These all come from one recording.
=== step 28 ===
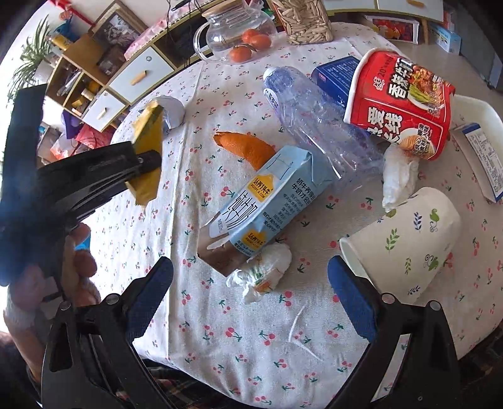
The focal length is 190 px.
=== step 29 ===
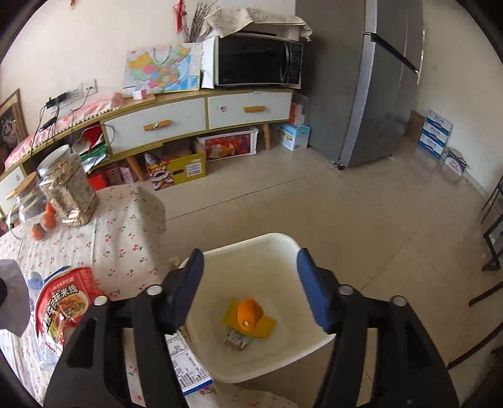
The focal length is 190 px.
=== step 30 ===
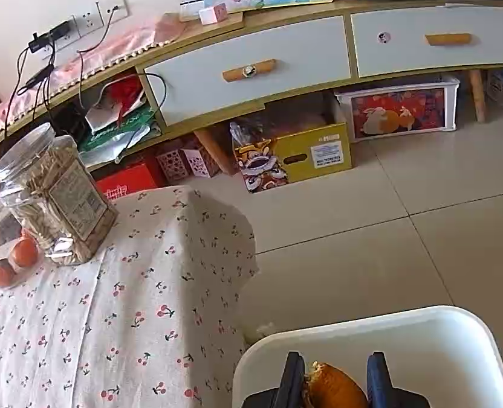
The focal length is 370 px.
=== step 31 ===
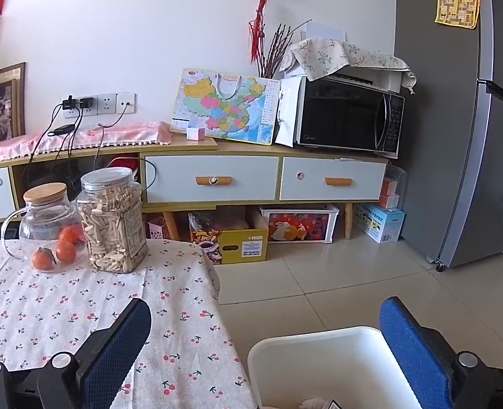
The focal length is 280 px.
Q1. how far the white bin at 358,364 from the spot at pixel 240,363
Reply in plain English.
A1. Between the white bin at 358,364 and the spot at pixel 240,363, the distance is 24.3 cm.

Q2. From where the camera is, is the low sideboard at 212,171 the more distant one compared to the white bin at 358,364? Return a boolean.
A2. true

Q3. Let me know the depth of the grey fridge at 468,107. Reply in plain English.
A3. The camera sees the grey fridge at 468,107 at a depth of 81.2 cm.

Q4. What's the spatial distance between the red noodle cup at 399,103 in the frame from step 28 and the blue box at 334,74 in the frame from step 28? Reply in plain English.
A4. The straight-line distance between the red noodle cup at 399,103 in the frame from step 28 and the blue box at 334,74 in the frame from step 28 is 9.1 cm.

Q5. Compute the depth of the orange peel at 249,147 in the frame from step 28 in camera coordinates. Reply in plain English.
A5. Relative to the camera, the orange peel at 249,147 in the frame from step 28 sits at a depth of 19.2 cm.

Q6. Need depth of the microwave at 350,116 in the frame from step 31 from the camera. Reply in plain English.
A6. The microwave at 350,116 in the frame from step 31 is at a depth of 96.8 cm.

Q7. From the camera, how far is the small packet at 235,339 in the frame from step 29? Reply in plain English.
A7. The small packet at 235,339 in the frame from step 29 appears at a camera distance of 40.1 cm.

